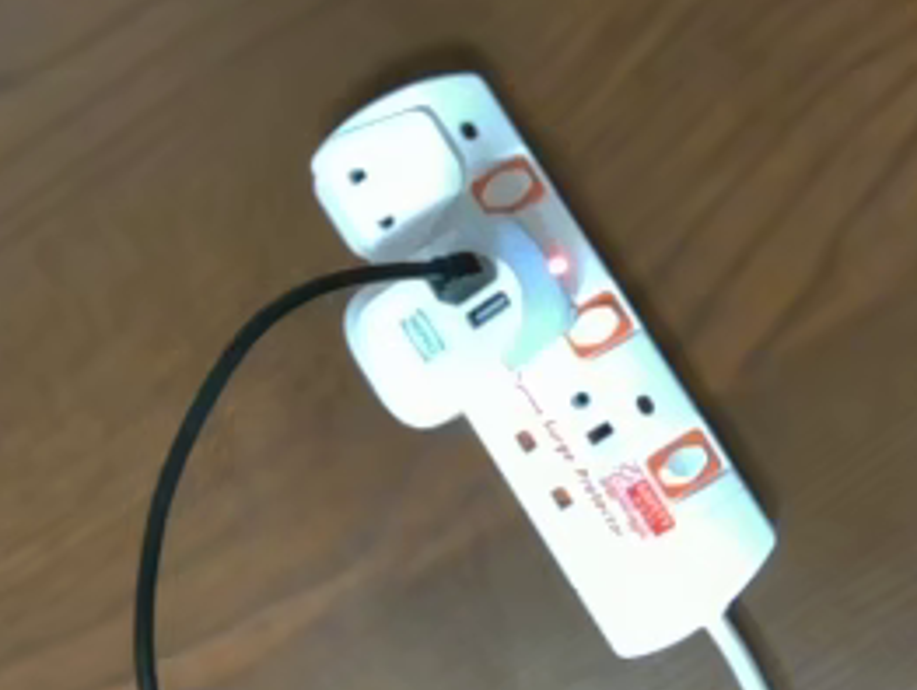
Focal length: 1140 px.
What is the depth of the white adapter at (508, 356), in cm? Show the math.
Real size: about 20.4 cm
Edge pixels: (352, 116), (689, 632)
Apparent size = sqrt((689 - 352)^2 + (632 - 116)^2) = 616 px
Distance = focal length * real size / apparent size = 1140 * 20.4 / 616 = 37.8 cm
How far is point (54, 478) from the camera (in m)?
0.450
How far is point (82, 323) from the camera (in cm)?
44.3
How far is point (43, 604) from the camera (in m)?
0.455
